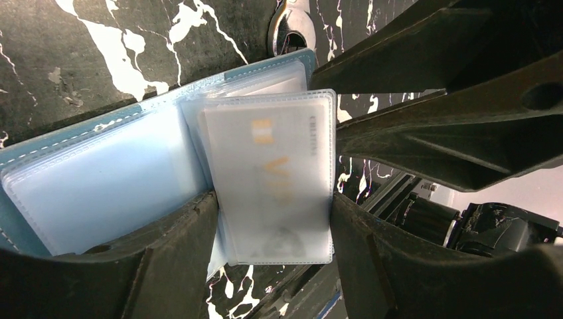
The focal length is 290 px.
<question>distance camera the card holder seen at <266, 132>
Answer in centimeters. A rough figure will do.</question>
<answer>~12 centimeters</answer>
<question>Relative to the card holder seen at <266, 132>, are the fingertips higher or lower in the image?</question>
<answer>lower</answer>
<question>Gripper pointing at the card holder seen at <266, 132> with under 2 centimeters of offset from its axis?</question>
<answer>no</answer>
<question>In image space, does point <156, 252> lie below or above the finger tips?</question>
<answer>below</answer>
